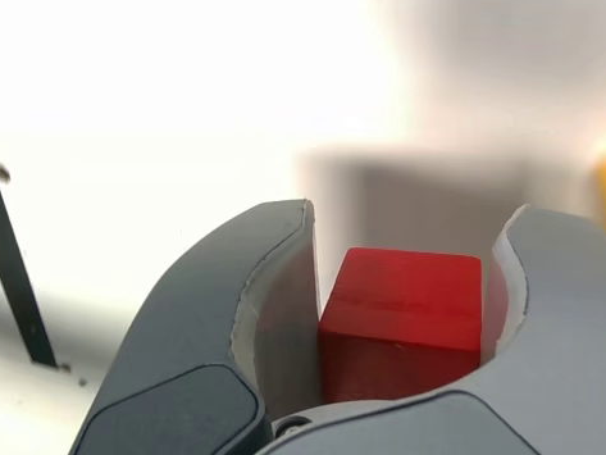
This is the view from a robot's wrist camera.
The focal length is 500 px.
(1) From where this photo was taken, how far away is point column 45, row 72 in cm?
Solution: 19.7 cm
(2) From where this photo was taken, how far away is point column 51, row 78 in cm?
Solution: 19.7 cm
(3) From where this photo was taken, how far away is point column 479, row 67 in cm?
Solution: 15.7 cm
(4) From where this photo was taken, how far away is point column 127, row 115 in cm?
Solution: 19.8 cm
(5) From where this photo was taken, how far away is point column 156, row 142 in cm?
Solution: 20.1 cm
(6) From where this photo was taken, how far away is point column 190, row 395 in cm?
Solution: 7.1 cm
